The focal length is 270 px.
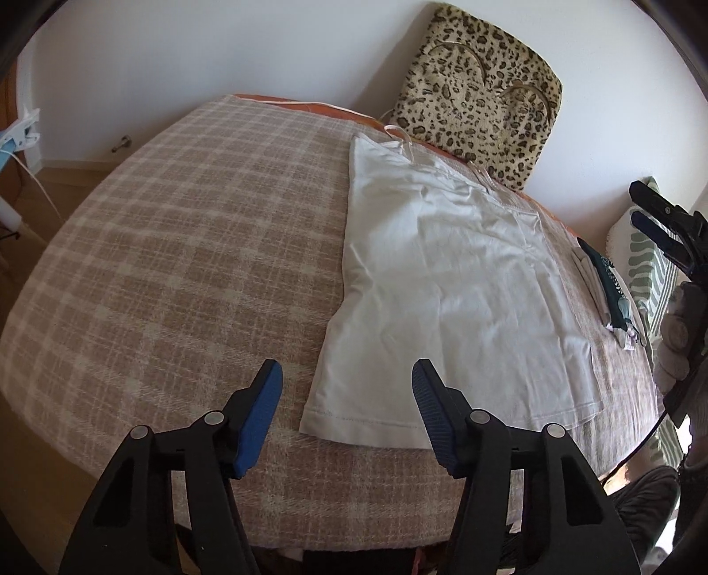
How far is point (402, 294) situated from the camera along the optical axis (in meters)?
0.206

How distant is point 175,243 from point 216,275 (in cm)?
4.9

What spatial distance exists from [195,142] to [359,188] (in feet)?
0.708

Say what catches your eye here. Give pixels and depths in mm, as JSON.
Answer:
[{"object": "checked blanket", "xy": [177, 266], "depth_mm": 162}]

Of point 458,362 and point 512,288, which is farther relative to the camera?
point 512,288

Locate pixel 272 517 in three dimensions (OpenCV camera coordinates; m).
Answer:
(-0.039, 0.112, 0.097)

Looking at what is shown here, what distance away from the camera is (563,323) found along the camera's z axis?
27.0 cm

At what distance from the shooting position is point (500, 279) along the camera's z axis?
10.67 inches

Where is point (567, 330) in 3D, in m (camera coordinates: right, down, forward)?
(0.281, 0.048, 0.266)

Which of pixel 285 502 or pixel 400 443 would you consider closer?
pixel 285 502

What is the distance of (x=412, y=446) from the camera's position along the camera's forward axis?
0.459 feet

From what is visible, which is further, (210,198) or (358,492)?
(210,198)

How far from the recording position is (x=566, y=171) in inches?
22.02

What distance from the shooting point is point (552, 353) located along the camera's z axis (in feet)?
0.780

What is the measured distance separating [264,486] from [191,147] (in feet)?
1.120

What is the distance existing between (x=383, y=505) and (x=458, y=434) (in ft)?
0.291

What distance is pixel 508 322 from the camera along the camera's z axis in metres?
0.235

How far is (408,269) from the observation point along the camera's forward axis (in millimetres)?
225
